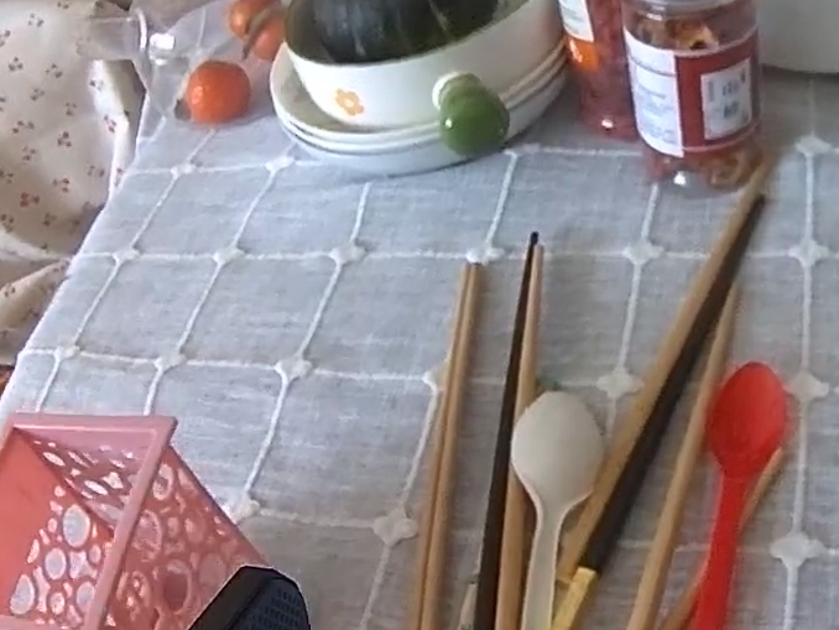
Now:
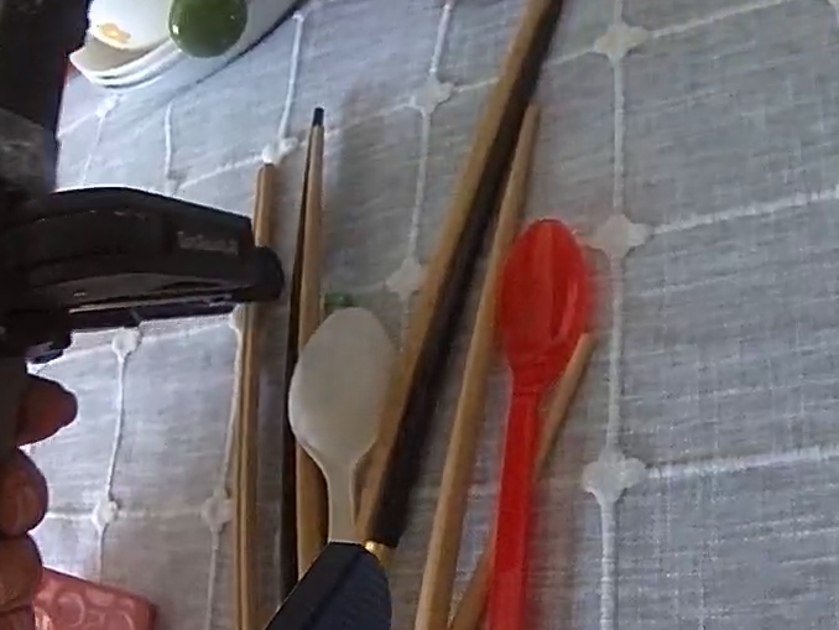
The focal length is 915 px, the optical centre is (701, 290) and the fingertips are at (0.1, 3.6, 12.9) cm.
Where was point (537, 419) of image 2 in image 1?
[741, 501]
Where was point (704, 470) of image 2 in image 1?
out of view
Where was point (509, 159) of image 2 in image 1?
[717, 314]
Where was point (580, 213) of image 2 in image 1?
[775, 366]
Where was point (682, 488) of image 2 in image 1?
out of view
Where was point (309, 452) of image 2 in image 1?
[530, 493]
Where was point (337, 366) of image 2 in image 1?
[556, 433]
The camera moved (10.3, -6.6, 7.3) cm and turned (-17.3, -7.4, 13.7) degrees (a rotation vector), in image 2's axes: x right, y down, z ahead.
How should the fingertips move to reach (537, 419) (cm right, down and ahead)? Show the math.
In image 1: (741, 501)
Lens distortion: small
Corrected for the turn = (741, 501) rotated by (17.3, 7.4, -13.7) degrees = (874, 195)
Shift in x = 874 - 537 = 337 px
Pixels from centre = 874 - 701 = 173 px
Depth = (focal length * move right - pixels from centre * move ahead) / shift = (915 * 10.3 - 173 * 7.3) / 337 = (9424.5 - 1262.9) / 337 = 8161.6 / 337 = 24.2 cm
Right of the camera = (x - centre x) * depth / focal length = (537 - 701) * 24.2 / 915 = -4.3 cm
Down from the camera = (y - centre y) * depth / focal length = (419 - 290) * 24.2 / 915 = 3.4 cm
From the fingertips = (right, down, depth) - fingertips = (-4.3, 3.4, 24.2) - (0.1, 3.6, 12.9) = (-4.4, -0.2, 11.3) cm
Between the fingers? no
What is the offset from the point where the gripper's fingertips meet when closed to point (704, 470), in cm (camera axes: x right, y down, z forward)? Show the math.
In image 1: out of view, so can't triangulate
Depth by eye: about 22.4 cm
Right of the camera = (x - centre x) * depth / focal length = (704 - 701) * 22.4 / 915 = 0.1 cm
Down from the camera = (y - centre y) * depth / focal length = (470 - 290) * 22.4 / 915 = 4.4 cm
From the fingertips = (right, down, depth) - fingertips = (0.1, 4.4, 22.4) - (0.1, 3.6, 12.9) = (0.0, 0.8, 9.5) cm
Between the fingers? no
